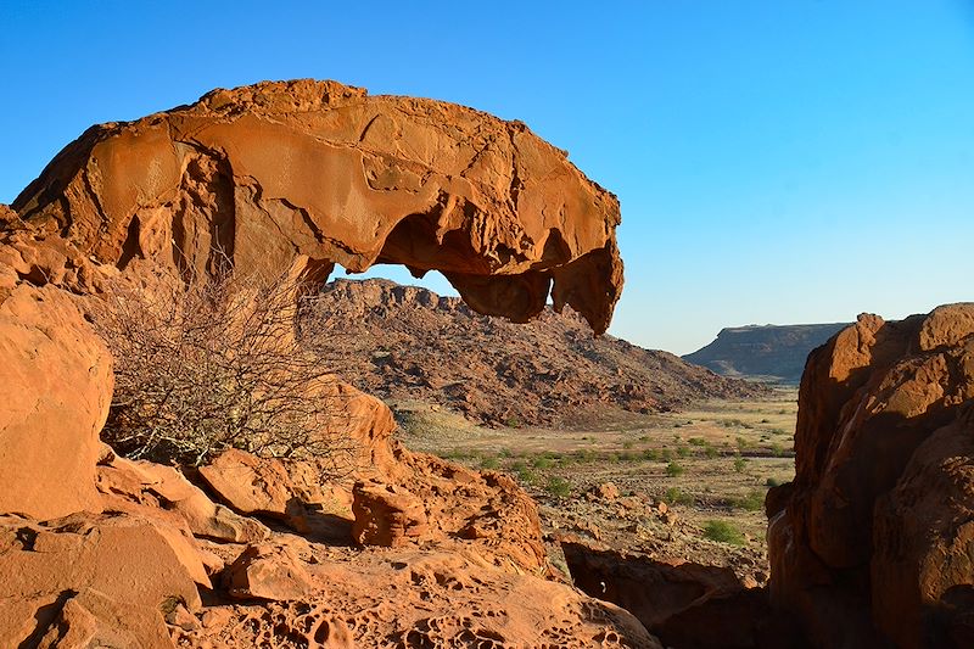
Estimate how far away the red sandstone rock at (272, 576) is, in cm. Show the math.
Opposite edges: (221, 578), (311, 578)
True size ≈ 40.8 cm
Apparent size = 311 - 221 = 90 px
Focal length ≈ 920 px
Distance = focal length · true size / apparent size = 920 · 40.8 / 90 = 417.1 cm
